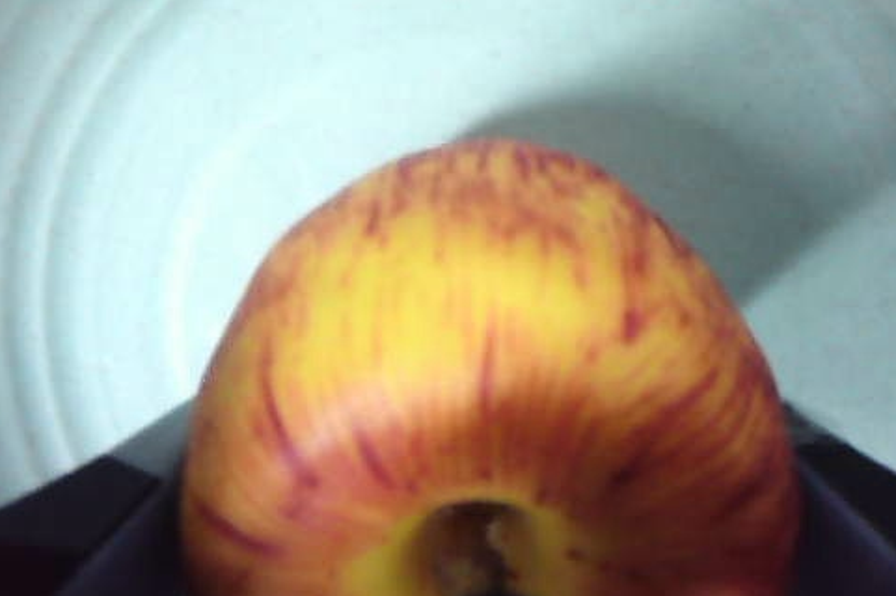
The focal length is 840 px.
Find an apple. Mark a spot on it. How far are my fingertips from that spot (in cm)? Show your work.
Where the fingertips would meet: pixel (485, 377), depth ~ 13.4 cm
Apple: pixel (485, 384), depth ~ 7.4 cm
Ahead = object depth - fingertip depth = 7.4 - 13.4 = -6.0 cm
Right of the fingertips ~ 0.0 cm
Down from the fingertips ~ -1.1 cm
Straight-line distance = sqrt(ahead**2 + right**2 + down**2) = sqrt((-6.0)**2 + 0.0**2 + (-1.1)**2) = 6.1 cm
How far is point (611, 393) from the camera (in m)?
0.076
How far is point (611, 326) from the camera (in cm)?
7.7
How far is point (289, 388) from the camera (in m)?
0.076
